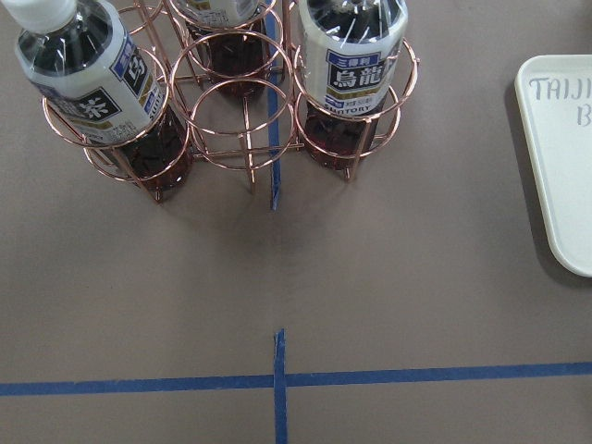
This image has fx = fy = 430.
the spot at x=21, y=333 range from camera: 36.2cm
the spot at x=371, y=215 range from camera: 39.1cm
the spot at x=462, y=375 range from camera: 35.0cm
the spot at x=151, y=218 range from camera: 39.1cm
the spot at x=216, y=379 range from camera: 35.1cm
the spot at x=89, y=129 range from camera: 27.4cm
